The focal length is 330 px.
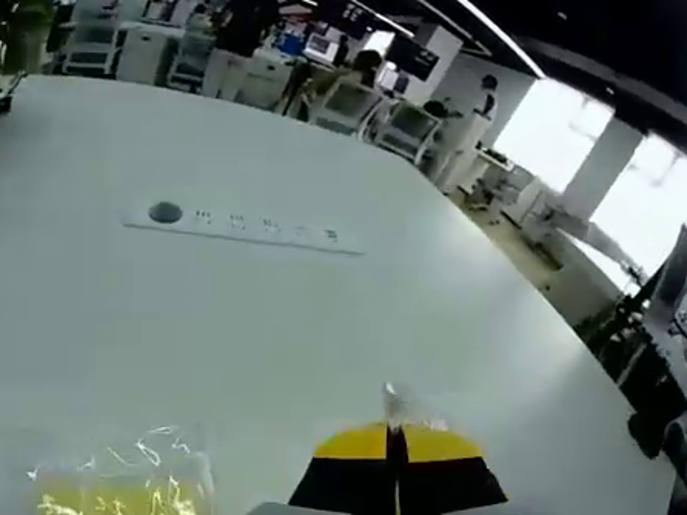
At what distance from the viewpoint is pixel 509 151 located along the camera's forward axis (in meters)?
4.851

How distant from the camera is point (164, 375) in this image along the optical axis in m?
0.188

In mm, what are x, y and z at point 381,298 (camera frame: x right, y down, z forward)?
(42, 46, 364)

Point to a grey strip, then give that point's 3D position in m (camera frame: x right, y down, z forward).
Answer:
(242, 225), at (-0.118, -0.037, 0.366)

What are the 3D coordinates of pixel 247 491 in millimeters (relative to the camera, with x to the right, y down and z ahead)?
(-63, 134, 150)

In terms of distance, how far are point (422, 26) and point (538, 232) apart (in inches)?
191.25

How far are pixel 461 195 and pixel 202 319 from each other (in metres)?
4.680

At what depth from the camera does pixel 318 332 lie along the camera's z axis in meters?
0.284

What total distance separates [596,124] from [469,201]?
2530 mm

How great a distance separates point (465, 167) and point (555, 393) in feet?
13.100

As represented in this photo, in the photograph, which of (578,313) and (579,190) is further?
(579,190)

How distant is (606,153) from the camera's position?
343.6 centimetres

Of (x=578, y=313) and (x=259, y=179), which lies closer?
(x=259, y=179)

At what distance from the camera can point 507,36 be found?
3547 millimetres

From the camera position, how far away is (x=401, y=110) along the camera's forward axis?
2774 mm

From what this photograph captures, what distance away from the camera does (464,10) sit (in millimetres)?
4037

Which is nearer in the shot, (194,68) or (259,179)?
(259,179)

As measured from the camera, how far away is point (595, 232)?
138.15 inches
